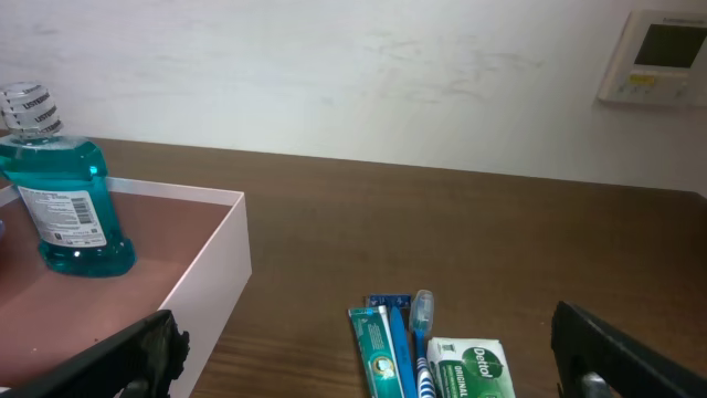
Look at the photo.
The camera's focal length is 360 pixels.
Along where the gripper points, the separation between its tips and the green Dettol soap pack is 0.110 m.
Horizontally, the green Dettol soap pack is offset from the gripper to the right.
Measured against the claw, the toothpaste tube at [369, 318] lies right.
